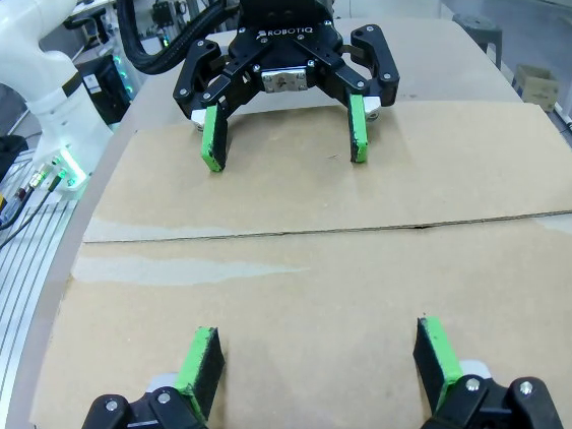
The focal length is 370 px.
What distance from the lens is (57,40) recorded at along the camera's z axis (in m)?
2.49

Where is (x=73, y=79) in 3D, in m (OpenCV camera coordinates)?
(-0.375, -0.237, 0.546)

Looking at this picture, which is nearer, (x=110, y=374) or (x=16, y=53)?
(x=110, y=374)

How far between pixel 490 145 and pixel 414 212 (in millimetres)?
88

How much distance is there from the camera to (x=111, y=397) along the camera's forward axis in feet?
0.29

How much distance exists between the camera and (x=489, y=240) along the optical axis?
0.533 ft

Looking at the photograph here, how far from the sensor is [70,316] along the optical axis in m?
0.18

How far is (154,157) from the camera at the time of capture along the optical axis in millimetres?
266

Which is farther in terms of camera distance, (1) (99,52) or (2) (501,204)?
(1) (99,52)

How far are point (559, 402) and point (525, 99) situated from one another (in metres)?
2.25

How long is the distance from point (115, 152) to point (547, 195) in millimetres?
486

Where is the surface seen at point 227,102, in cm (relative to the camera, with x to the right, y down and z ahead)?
(-4.2, -7.9, 25.0)

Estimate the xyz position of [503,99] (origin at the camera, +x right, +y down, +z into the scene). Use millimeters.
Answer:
(299, -163, 433)

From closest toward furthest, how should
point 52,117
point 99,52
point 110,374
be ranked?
1. point 110,374
2. point 52,117
3. point 99,52

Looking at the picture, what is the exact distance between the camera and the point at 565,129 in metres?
1.70

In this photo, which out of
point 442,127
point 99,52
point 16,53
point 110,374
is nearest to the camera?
point 110,374

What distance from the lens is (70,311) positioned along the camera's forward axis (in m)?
0.18

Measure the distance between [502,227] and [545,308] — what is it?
51 millimetres

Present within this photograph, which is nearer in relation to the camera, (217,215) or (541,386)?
(541,386)

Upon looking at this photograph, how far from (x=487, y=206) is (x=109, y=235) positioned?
0.762ft

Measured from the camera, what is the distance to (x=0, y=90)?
7.689ft

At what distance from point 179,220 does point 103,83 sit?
1958 millimetres

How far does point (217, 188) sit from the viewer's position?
229 mm
